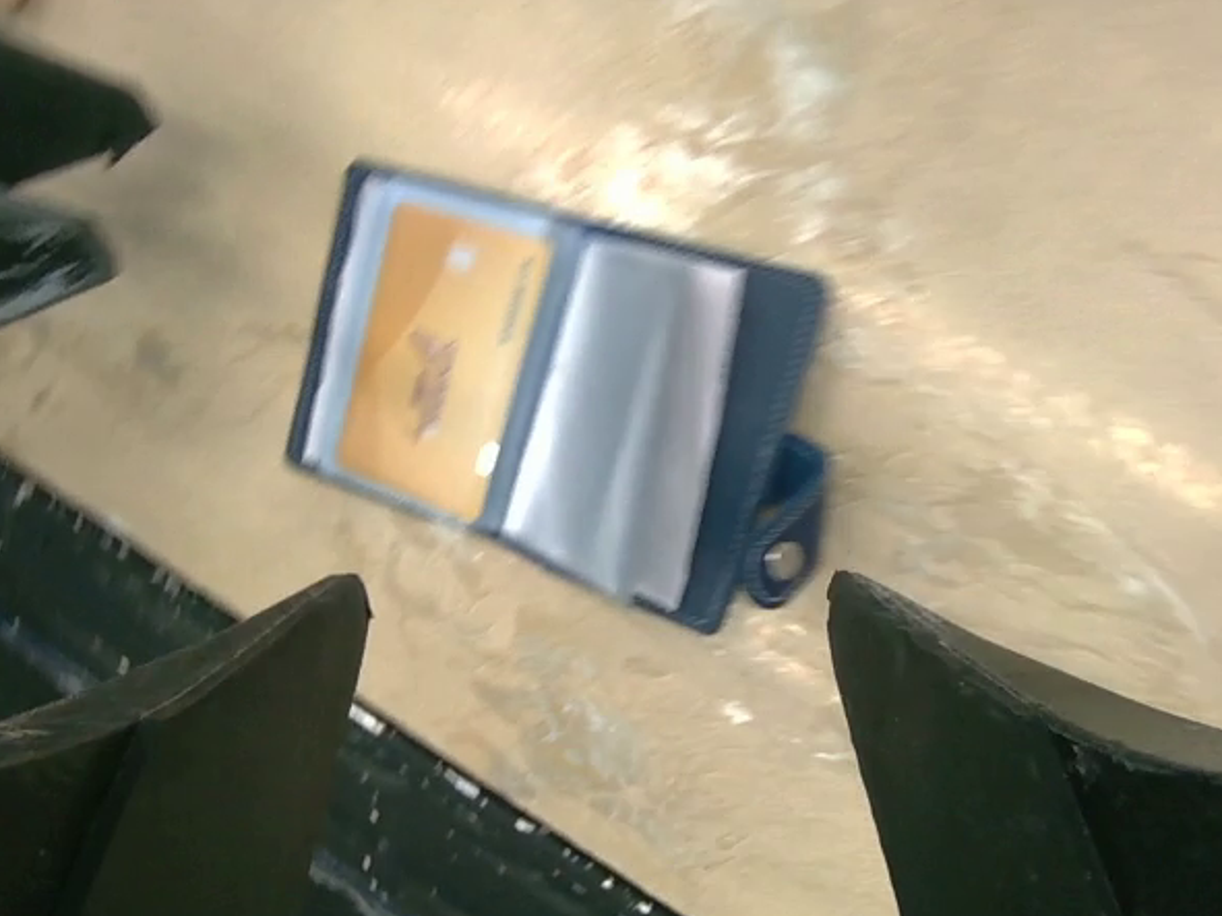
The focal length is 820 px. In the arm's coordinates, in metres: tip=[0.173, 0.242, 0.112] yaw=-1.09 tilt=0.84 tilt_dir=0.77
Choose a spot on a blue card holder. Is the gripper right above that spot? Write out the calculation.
Blue card holder: at (759, 526)
Where the gripper would land: (682, 538)
Gap right in the image ≈ 0.021 m
Gap up in the image ≈ 0.004 m
Image right, in the arm's axes = (cos(yaw), sin(yaw)) = (cos(-1.09), sin(-1.09)) = (0.462, -0.887)
Image up, in the arm's axes = (-sin(yaw), cos(yaw)) = (0.887, 0.462)
Move = gap right × image right + gap up × image up = 0.021 × (0.462, -0.887) + 0.004 × (0.887, 0.462) = (0.013, -0.017) m
New position = tip + move = (0.173, 0.242) + (0.013, -0.017) = (0.186, 0.225) m
Length of the move = √(0.013² + (-0.017)²) = 0.021 m
Lined up (within 0.02 m)? 0.021 ≥ 0.02, so no
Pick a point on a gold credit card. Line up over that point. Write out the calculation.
Gold credit card: at (462, 282)
Where the gripper would land: (682, 538)
Gap right in the image ≈ -0.066 m
Gap up in the image ≈ 0.074 m
Image right, in the arm's axes = (cos(yaw), sin(yaw)) = (cos(-1.09), sin(-1.09)) = (0.462, -0.887)
Image up, in the arm's axes = (-sin(yaw), cos(yaw)) = (0.887, 0.462)
Move = gap right × image right + gap up × image up = -0.066 × (0.462, -0.887) + 0.074 × (0.887, 0.462) = (0.035, 0.093) m
New position = tip + move = (0.173, 0.242) + (0.035, 0.093) = (0.208, 0.335) m
Length of the move = √(0.035² + 0.093²) = 0.099 m
Already lined up (within 0.02 m)? 0.099 ≥ 0.02, so no
